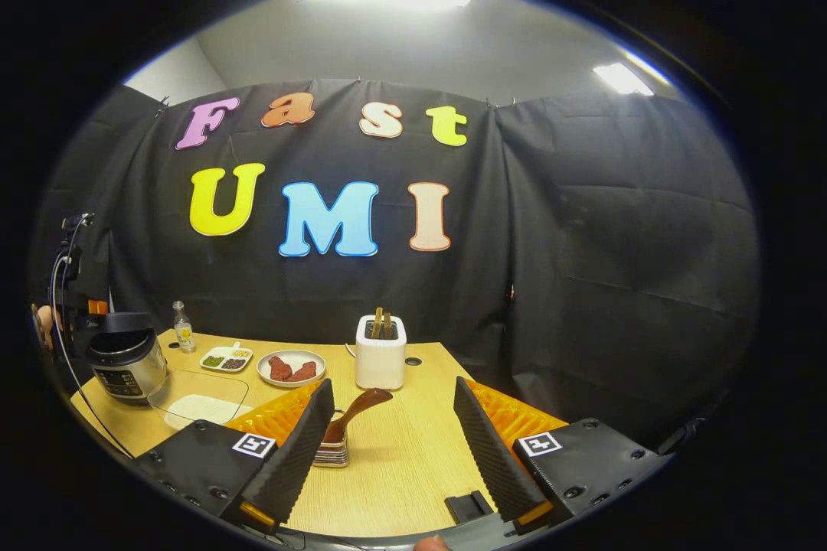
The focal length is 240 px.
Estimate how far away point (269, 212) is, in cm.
80.5
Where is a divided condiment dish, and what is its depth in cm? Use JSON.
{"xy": [226, 358], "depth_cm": 61.6}
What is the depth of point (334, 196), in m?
0.85
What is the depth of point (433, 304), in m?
0.98
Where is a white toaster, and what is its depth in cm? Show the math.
Pixel: (380, 356)
Edges: (356, 351), (405, 353)
Size in pixels = √((405 − 356)² + (353 − 351)²) = 49 px
Actual size ≈ 12.0 cm
Depth = focal length × actual size ÷ size in pixels = 240 × 12.0 ÷ 49 = 58.8 cm
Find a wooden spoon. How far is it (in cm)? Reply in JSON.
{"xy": [354, 405], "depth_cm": 29.7}
